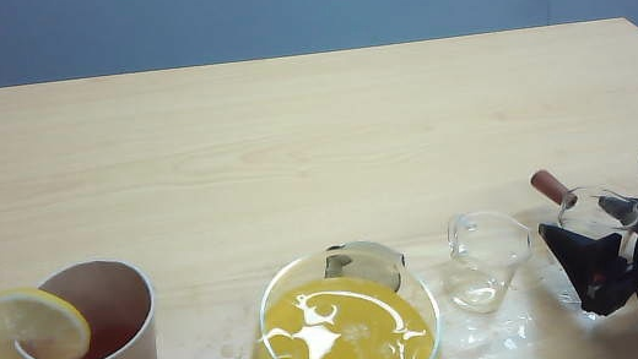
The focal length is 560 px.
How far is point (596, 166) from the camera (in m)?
0.602
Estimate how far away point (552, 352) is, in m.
0.431
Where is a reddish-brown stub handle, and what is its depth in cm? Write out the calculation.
Location: (545, 181)
Opposite edges: (533, 174), (563, 195)
Apparent size = √((563 − 533)² + (195 − 174)²) = 37 px
Actual size ≈ 3.6 cm
Distance = focal length × actual size ÷ apparent size = 560 × 3.6 ÷ 37 = 54.5 cm
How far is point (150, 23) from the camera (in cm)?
172.2
